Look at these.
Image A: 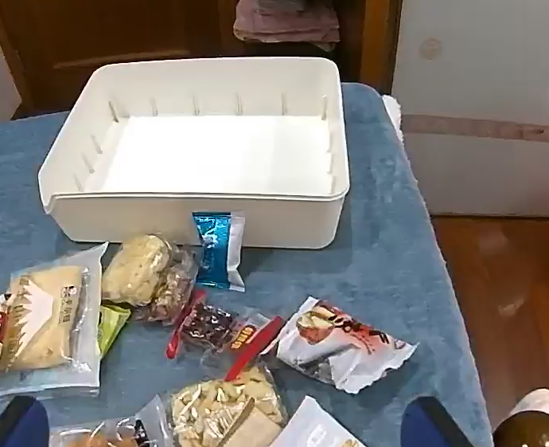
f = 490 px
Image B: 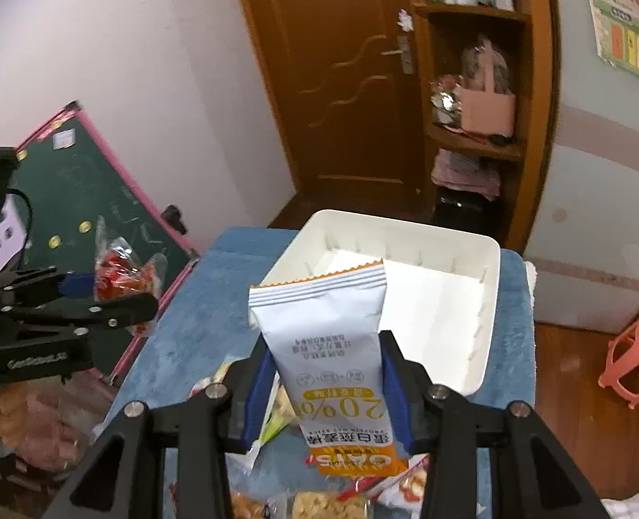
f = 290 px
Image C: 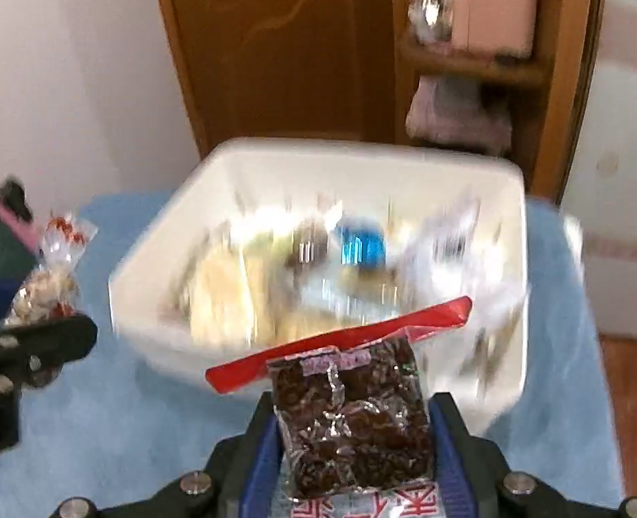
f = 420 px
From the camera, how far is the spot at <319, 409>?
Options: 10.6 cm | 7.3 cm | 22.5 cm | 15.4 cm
10.6 cm
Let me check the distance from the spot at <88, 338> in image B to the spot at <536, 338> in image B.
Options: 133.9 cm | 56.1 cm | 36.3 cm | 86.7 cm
133.9 cm
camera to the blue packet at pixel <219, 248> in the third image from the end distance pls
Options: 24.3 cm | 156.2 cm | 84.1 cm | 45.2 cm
45.2 cm
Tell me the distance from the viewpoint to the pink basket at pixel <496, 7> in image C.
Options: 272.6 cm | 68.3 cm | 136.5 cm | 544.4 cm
68.3 cm
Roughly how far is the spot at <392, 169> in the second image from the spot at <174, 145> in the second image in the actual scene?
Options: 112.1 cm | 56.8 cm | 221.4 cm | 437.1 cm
112.1 cm
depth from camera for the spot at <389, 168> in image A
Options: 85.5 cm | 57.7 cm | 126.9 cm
57.7 cm
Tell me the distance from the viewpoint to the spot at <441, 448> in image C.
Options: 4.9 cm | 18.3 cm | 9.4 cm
9.4 cm
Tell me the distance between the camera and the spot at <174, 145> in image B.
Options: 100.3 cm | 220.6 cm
100.3 cm
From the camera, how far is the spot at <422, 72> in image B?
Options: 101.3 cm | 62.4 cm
101.3 cm
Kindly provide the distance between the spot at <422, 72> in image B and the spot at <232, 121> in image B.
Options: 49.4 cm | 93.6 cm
93.6 cm
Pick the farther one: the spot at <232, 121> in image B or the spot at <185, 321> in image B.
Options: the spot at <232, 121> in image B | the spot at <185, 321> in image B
the spot at <232, 121> in image B
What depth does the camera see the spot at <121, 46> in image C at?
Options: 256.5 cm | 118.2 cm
118.2 cm
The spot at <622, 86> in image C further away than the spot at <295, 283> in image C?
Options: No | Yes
Yes
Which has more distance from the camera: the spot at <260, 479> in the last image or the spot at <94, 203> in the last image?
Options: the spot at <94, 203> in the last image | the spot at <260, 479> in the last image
the spot at <94, 203> in the last image
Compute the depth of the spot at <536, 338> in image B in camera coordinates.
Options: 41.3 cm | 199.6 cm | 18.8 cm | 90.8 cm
90.8 cm
